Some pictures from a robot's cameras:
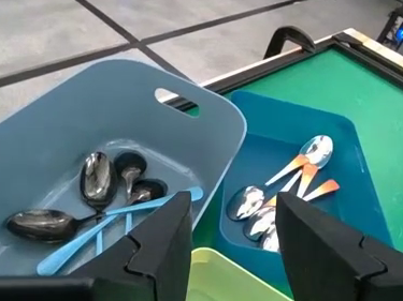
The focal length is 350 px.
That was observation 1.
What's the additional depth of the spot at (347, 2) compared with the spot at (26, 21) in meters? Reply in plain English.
Relative to the spot at (26, 21), the spot at (347, 2) is further back by 1.41m.
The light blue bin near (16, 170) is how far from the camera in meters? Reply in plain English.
The distance from the camera to the light blue bin near (16, 170) is 0.32m.
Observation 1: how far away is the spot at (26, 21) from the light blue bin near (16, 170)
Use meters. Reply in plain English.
The 3D distance between the light blue bin near (16, 170) and the spot at (26, 21) comes to 2.09m.
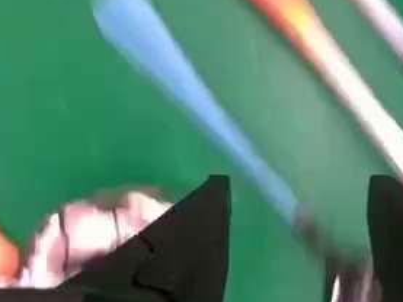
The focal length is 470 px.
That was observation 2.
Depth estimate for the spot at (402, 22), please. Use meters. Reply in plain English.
The estimated depth of the spot at (402, 22) from the camera is 0.19m.
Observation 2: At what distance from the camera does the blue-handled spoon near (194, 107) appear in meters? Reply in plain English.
From where the picture was taken, the blue-handled spoon near (194, 107) is about 0.18m away.
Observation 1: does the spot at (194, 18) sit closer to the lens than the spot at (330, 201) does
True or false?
false
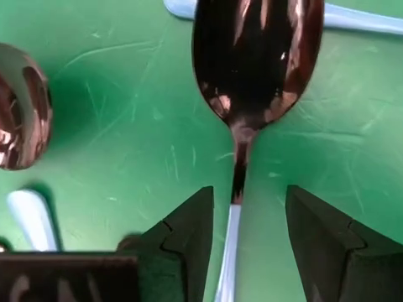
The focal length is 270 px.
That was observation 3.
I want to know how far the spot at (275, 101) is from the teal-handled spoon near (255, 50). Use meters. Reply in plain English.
Measured in 3D, the distance from the spot at (275, 101) to the teal-handled spoon near (255, 50) is 0.02m.
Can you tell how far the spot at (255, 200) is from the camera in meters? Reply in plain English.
The estimated depth of the spot at (255, 200) from the camera is 0.12m.
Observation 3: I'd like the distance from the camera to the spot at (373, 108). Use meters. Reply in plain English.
The z-distance from the camera to the spot at (373, 108) is 0.10m.
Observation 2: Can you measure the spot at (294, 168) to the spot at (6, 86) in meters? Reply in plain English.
The actual distance between the spot at (294, 168) and the spot at (6, 86) is close to 0.11m.
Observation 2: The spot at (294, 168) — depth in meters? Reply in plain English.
Looking through the camera, the spot at (294, 168) is about 0.19m away.
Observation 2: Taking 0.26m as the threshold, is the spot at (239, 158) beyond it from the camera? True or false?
false
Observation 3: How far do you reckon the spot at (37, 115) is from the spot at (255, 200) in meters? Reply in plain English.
Taking depth into account, the spot at (37, 115) and the spot at (255, 200) are 0.09m apart.
